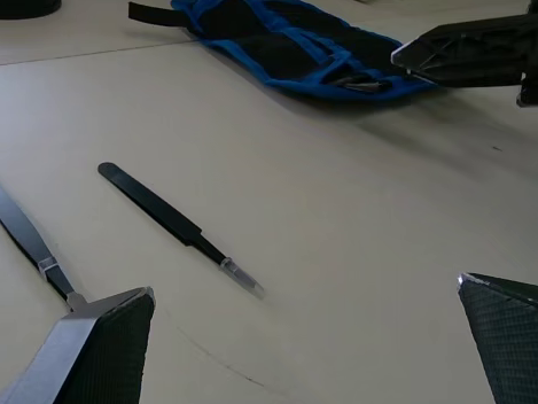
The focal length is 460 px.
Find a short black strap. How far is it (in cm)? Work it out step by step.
Position in the image: (155, 16)
Edge pixels: (128, 11), (188, 21)
Size in the image = √((188 − 128)² + (21 − 11)²) = 61 px
Real size ≈ 4.6 cm
Distance = focal length × real size ÷ size in the image = 460 × 4.6 ÷ 61 = 34.7 cm
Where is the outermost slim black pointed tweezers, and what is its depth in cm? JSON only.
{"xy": [165, 215], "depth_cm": 20.9}
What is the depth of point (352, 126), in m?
0.299
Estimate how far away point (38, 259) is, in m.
0.177
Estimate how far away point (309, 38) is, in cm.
36.6
